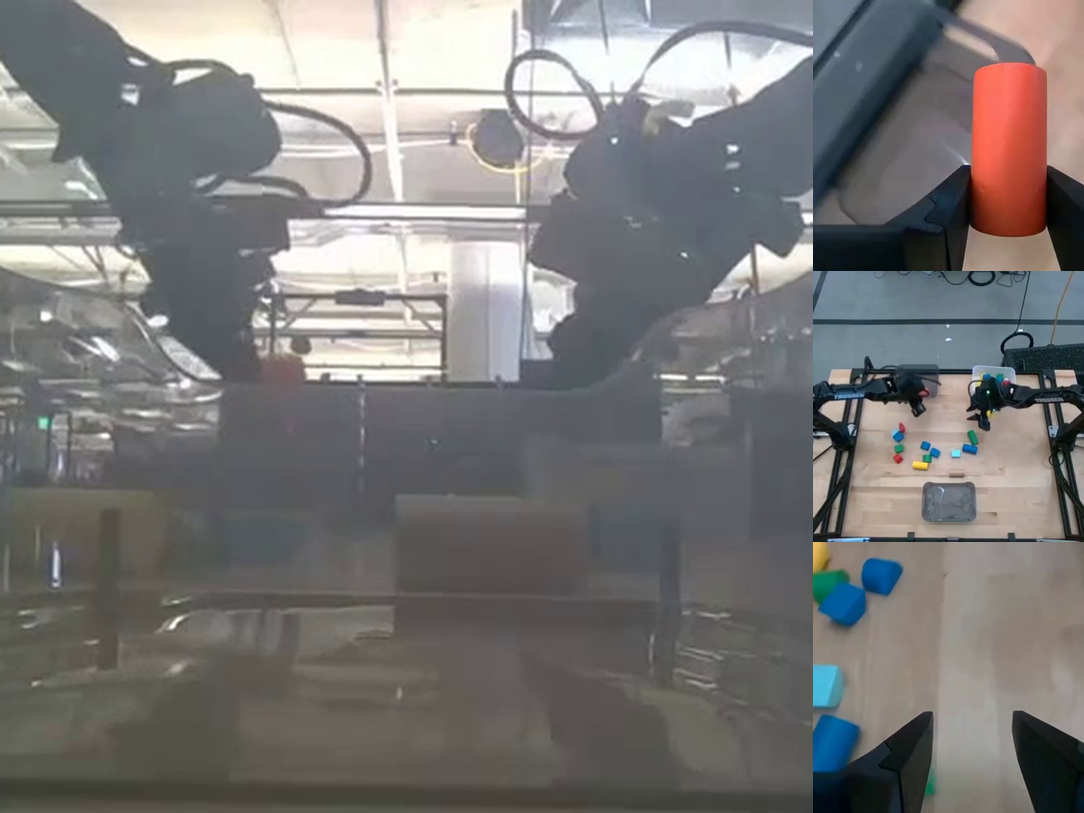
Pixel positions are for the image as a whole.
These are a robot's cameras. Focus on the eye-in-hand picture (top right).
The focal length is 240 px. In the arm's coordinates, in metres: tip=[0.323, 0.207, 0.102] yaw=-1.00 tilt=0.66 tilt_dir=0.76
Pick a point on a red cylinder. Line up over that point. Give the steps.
Red cylinder: pixel (1008, 143)
Going straight down, the gripper lands at: (1006, 180)
Gap right in the image ~ 0.003 m
Gap up in the image ~ 0.010 m
Image right, in the arm's axes = (cos(yaw), sin(yaw)) = (cos(-1.00), sin(-1.00)) = (0.540, -0.841)
Image up, in the arm's axes = (-sin(yaw), cos(yaw)) = (0.841, 0.540)
Move = gap right * image right + gap up * image up = 0.003 * (0.540, -0.841) + 0.010 * (0.841, 0.540) = (0.010, 0.003) m
Goal = tip + move = (0.323, 0.207) + (0.010, 0.003) = (0.333, 0.210) m
Distance to move = sqrt(0.010**2 + 0.003**2) = 0.010 m
Lined up to begin with (within 0.02 m)? 0.010 < 0.02, so yes
